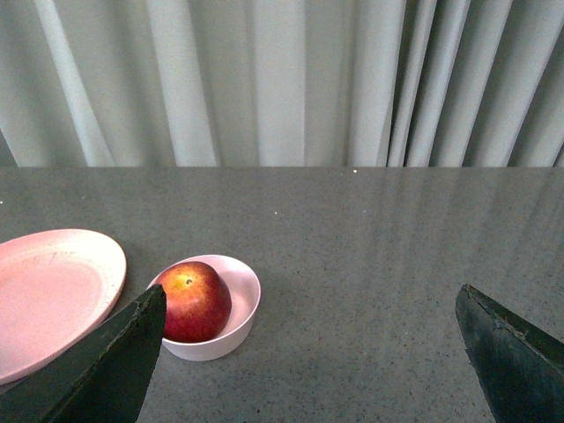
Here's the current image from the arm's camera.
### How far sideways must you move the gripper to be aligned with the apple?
87 millimeters left

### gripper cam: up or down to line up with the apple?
Down

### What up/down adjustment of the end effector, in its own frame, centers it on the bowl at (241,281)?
197 millimeters down

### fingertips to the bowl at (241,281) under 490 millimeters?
Yes

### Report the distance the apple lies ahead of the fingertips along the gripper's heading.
171 millimeters

